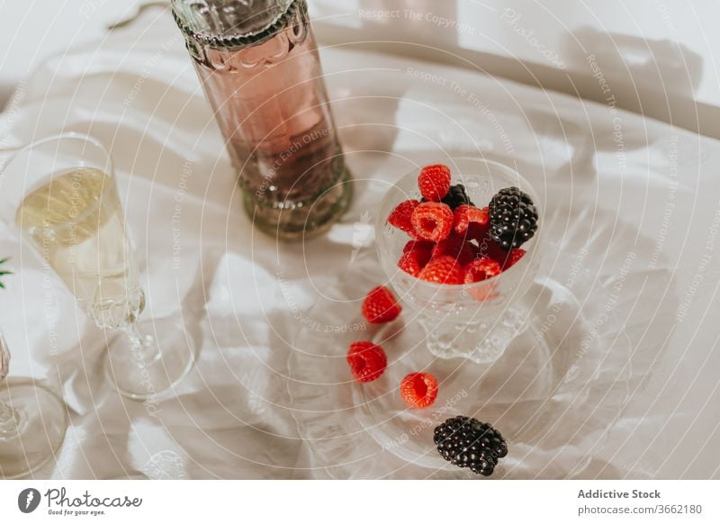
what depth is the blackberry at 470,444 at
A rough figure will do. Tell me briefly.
Estimated at 590 mm.
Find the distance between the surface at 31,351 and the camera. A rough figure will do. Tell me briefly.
Roughly 668 mm.
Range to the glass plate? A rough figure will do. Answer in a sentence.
The glass plate sits about 642 mm away.
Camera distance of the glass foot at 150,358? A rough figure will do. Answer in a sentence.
The camera is 672 mm from the glass foot at 150,358.
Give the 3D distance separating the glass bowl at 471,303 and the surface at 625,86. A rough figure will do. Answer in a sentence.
I get 178 mm.
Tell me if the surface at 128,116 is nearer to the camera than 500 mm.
No.
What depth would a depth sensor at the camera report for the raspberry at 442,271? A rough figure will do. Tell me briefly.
Roughly 603 mm from the viewpoint.
